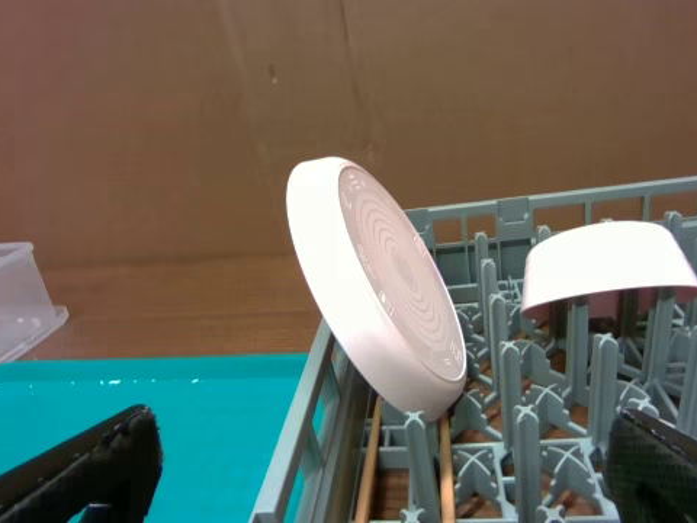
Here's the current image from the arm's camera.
Does the spot at pixel (115, 439) or the chopsticks at (446, 477) sit farther from the camera? Format: JSON
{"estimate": "chopsticks at (446, 477)"}
How big is the depth gap between the spot at pixel (633, 159) and the spot at pixel (545, 310)? (in millimeters) Format: JSON
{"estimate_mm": 220}
please estimate depth for the spot at pixel (491, 417)
(in millimeters) Format: JSON
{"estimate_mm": 331}
Which sits closer to the camera, the spot at pixel (651, 483) or the spot at pixel (83, 128), in this frame? Format: JSON
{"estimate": "spot at pixel (651, 483)"}
What's the distance to the spot at pixel (439, 420) from the camera position? (in millimeters) Format: JSON
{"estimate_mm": 301}
Please determine how far apart the spot at pixel (633, 159) and the chopsticks at (446, 477) are. (in millimeters) Format: JSON
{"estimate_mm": 449}
